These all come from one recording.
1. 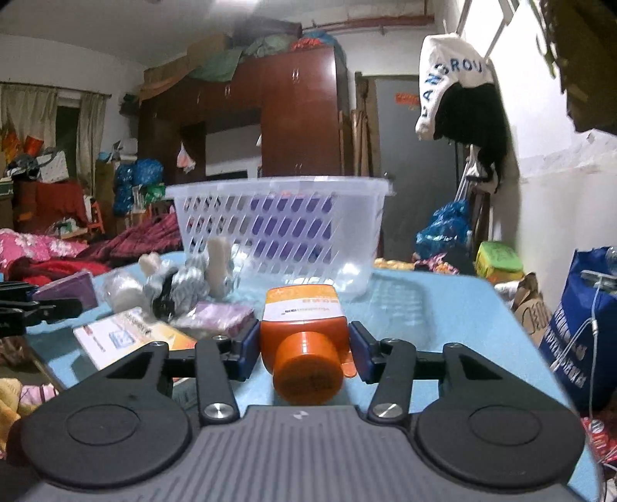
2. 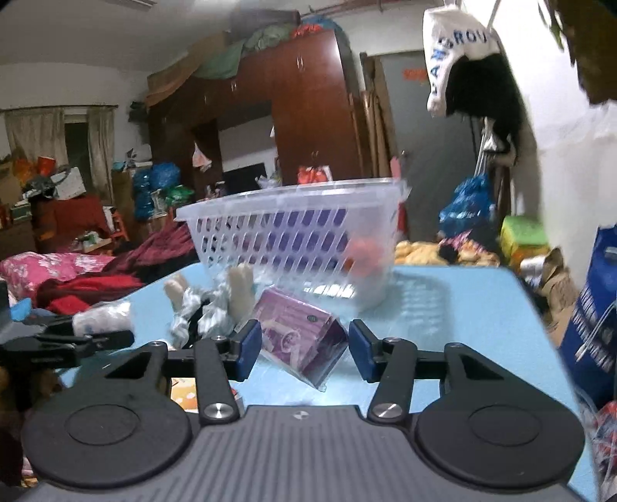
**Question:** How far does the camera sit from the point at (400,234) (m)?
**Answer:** around 2.59 m

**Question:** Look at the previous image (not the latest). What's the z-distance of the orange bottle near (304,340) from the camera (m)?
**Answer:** around 0.12 m

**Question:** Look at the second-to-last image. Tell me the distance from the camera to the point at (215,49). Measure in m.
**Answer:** around 2.53 m

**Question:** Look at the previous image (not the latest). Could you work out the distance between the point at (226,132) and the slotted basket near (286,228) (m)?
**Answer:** around 3.43 m

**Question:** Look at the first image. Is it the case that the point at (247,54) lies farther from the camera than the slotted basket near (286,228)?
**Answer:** yes

